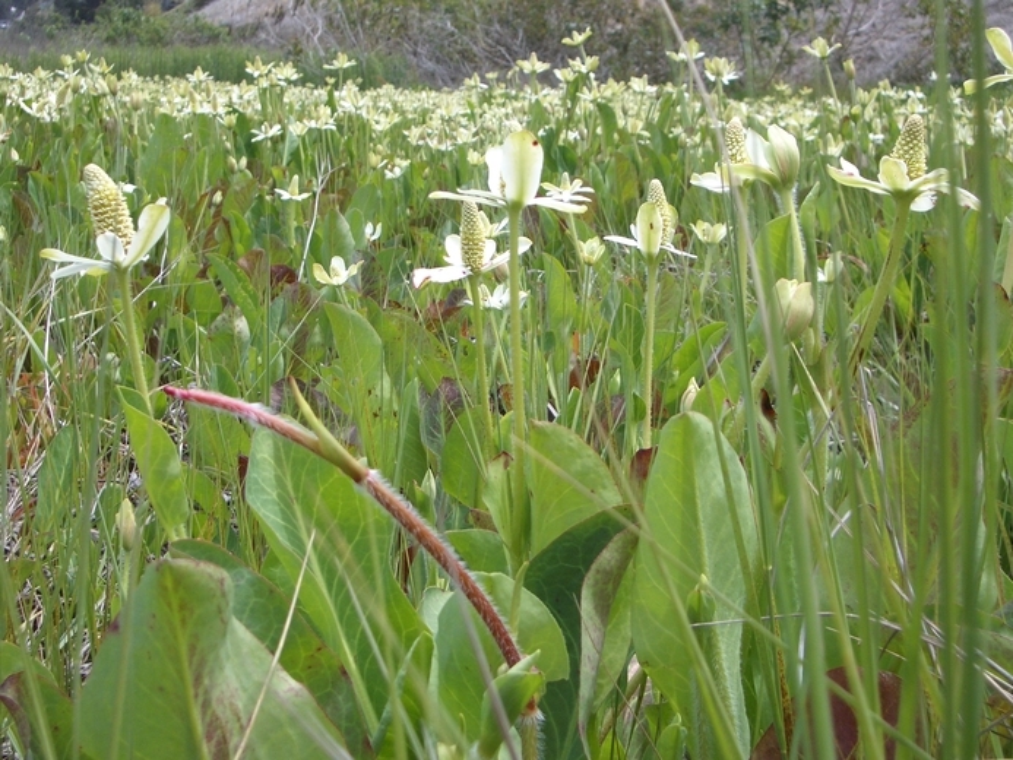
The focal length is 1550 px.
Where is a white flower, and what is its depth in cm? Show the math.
Position in the image: (513, 177)
Opposite edges: (430, 193), (582, 203)
Size in the image = √((582 - 430)² + (203 - 193)²) = 152 px
True size ≈ 4.2 cm
Distance = focal length × true size / size in the image = 1550 × 4.2 / 152 = 42.8 cm
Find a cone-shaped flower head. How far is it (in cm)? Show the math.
Position in the image: (905, 173)
Opposite edges: (828, 167), (977, 199)
Size in the image = √((977 - 828)² + (199 - 167)²) = 152 px
True size ≈ 4.5 cm
Distance = focal length × true size / size in the image = 1550 × 4.5 / 152 = 45.9 cm
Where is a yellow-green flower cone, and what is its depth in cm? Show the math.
Position in the image: (107, 205)
Opposite edges: (88, 164), (127, 247)
Size in the image = √((127 - 88)² + (247 - 164)²) = 92 px
True size ≈ 2.8 cm
Distance = focal length × true size / size in the image = 1550 × 2.8 / 92 = 47.2 cm
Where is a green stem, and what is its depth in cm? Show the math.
Position in the image: (518, 399)
Opposite edges: (515, 206), (518, 566)
Size in the image = √((518 - 515)² + (566 - 206)²) = 360 px
True size ≈ 10.1 cm
Distance = focal length × true size / size in the image = 1550 × 10.1 / 360 = 43.5 cm
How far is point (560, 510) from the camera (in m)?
0.444
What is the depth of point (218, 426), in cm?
57.8
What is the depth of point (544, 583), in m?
0.421
